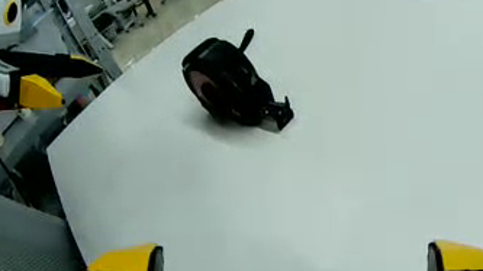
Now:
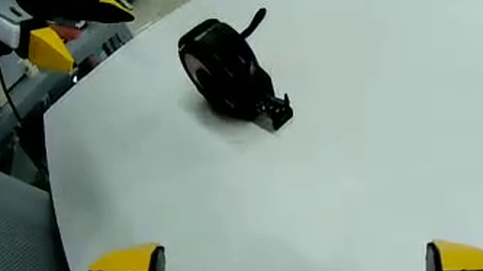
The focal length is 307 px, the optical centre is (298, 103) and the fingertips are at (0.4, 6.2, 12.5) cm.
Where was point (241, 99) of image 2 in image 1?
[245, 107]
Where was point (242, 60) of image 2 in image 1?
[245, 70]
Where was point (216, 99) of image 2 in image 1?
[221, 110]
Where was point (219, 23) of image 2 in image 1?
[219, 41]
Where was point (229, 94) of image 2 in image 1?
[234, 105]
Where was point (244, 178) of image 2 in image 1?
[248, 185]
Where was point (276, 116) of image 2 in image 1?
[279, 118]
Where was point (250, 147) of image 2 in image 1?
[254, 153]
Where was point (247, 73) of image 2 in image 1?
[249, 83]
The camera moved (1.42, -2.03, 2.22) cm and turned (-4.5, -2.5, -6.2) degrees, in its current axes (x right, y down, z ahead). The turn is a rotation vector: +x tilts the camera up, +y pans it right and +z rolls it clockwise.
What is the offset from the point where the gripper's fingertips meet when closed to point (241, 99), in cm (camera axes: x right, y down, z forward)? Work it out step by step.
Same point in image 1: (245, 107)
Lens distortion: small
With the camera's turn undone = (245, 107) rotated by (4.5, 2.5, 6.2) degrees = (260, 78)
Parallax in y = 78 - 99 = -21 px
Pixels from centre = 78 - 103 = -25 px
Depth = (focal length × move down - pixels from centre × move ahead) / parallax = (307 × (-2.03) - (-25) × 2.22) / (-21) = (-623.21 - (-55.5)) / (-21) = -567.71 / (-21) = 27.0 cm
Right of the camera = (x - centre x) × depth / focal length = (241 - 298) × 27.0 / 307 = -5.0 cm
Down from the camera = (y - centre y) × depth / focal length = (99 - 103) × 27.0 / 307 = -0.4 cm
From the fingertips = (right, down, depth) - fingertips = (-5.0, -0.4, 27.0) - (0.4, 6.2, 12.5) = (-5.4, -6.6, 14.5) cm
Would closing now pinch that exact spot? no
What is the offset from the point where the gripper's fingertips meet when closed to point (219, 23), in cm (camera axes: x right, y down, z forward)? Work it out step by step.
Same point in image 1: (219, 41)
Lens distortion: small
With the camera's turn undone = (219, 41) rotated by (4.5, 2.5, 6.2) degrees = (240, 9)
Parallax in x = 240 - 219 = 21 px
Pixels from centre = 240 - 298 = -58 px
Depth = (focal length × move right - pixels from centre × move ahead) / parallax = (307 × 1.42 - (-58) × 2.22) / 21 = (435.94 - (-128.76)) / 21 = 564.7 / 21 = 26.9 cm
Right of the camera ≈ -7.2 cm
Down from the camera ≈ -7.4 cm
From the fingertips = (right, down, depth) - fingertips = (-7.2, -7.4, 26.9) - (0.4, 6.2, 12.5) = (-7.6, -13.6, 14.4) cm
Would closing now pinch that exact spot? no
